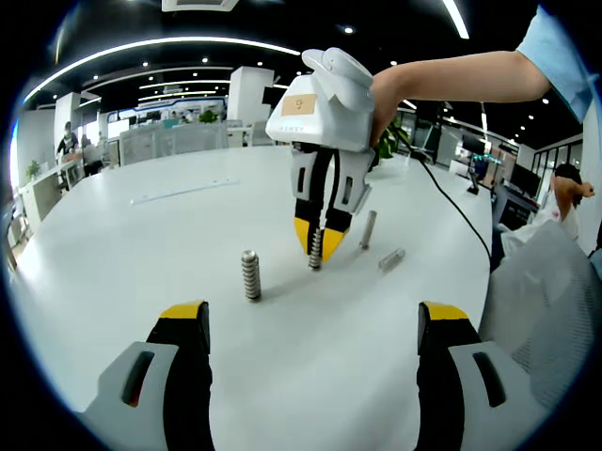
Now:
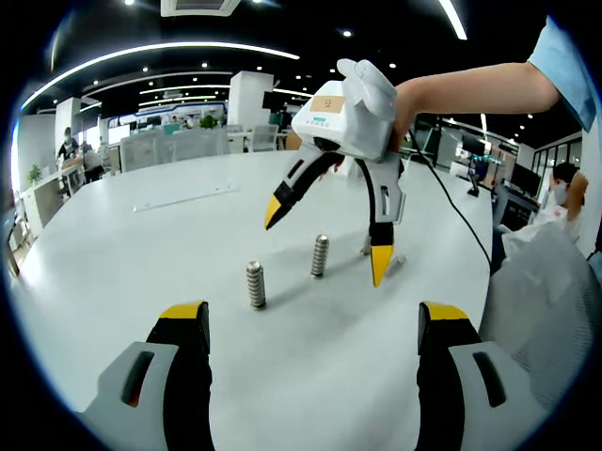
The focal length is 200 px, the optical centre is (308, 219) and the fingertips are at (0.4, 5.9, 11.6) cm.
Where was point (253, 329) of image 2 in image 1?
[250, 321]
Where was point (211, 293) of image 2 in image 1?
[208, 286]
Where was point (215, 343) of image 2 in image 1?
[214, 341]
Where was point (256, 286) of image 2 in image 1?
[251, 276]
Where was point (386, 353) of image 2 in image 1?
[384, 350]
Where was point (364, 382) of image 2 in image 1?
[362, 380]
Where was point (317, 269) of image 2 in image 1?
[314, 261]
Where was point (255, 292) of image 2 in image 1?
[250, 283]
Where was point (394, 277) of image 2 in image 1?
[392, 271]
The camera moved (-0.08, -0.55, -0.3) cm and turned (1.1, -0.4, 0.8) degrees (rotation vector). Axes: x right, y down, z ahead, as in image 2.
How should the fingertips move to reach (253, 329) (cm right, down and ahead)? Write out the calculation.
Match in image 1: (250, 321)
Lens distortion: too large to triangulate
Depth by eye ~ 16.5 cm
Right of the camera ~ -5.3 cm
Down from the camera ~ 10.5 cm
From the fingertips = (right, down, depth) - fingertips = (-5.3, 10.5, 16.5) - (0.4, 5.9, 11.6) = (-5.7, 4.6, 4.9) cm
Between the fingers? no
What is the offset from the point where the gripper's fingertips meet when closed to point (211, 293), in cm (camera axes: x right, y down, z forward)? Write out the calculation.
Match in image 1: (208, 286)
Lens distortion: too large to triangulate
Depth by eye ~ 19.6 cm
Right of the camera ~ -11.1 cm
Down from the camera ~ 8.4 cm
From the fingertips = (right, down, depth) - fingertips = (-11.1, 8.4, 19.6) - (0.4, 5.9, 11.6) = (-11.5, 2.5, 8.0) cm
Between the fingers? no
